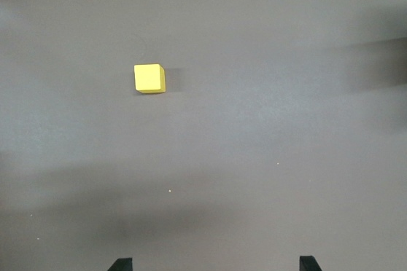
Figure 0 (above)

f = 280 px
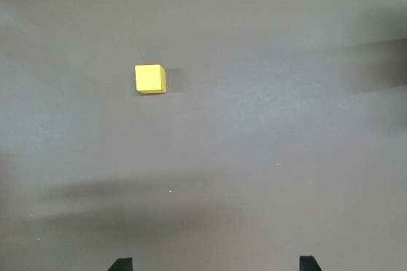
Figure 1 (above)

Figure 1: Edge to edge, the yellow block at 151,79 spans 6 cm.
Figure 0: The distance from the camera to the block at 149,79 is 55 cm.
